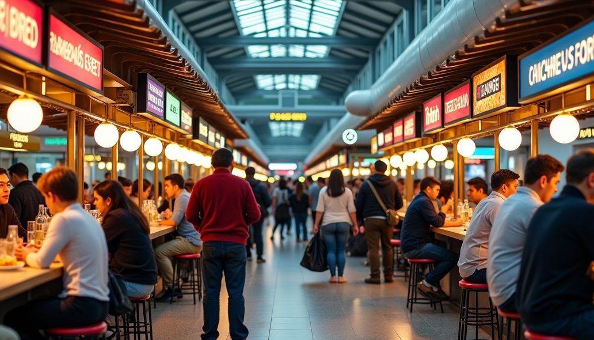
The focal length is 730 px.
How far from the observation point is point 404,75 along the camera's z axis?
1193 centimetres

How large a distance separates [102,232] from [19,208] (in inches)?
129

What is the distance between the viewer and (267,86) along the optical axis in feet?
112

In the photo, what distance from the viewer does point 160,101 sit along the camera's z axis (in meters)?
8.91

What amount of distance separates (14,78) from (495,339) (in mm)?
4576

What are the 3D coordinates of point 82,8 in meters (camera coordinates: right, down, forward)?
(-1.56, -1.17, 5.27)

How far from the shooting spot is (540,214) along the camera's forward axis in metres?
4.16

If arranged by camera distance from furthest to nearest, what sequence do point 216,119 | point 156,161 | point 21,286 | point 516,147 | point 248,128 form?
point 248,128 → point 216,119 → point 156,161 → point 516,147 → point 21,286

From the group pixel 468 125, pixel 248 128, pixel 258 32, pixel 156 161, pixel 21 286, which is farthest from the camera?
pixel 248 128

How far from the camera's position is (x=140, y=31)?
592cm

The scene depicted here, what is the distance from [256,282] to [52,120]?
3.80 meters

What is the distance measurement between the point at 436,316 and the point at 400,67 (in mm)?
5686

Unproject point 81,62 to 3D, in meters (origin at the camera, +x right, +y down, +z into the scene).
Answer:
(-1.69, -0.84, 5.66)

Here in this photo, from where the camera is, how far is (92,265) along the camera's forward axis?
14.5 ft

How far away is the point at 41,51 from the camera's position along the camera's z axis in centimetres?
482

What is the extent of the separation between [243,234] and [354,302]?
2922 mm

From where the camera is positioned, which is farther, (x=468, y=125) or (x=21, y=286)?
(x=468, y=125)

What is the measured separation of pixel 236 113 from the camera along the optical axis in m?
26.3

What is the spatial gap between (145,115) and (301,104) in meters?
24.0

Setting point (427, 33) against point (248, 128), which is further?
point (248, 128)

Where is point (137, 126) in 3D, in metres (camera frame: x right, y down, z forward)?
(-2.01, -0.55, 9.09)

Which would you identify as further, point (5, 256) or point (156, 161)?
point (156, 161)

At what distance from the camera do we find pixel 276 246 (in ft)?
55.6
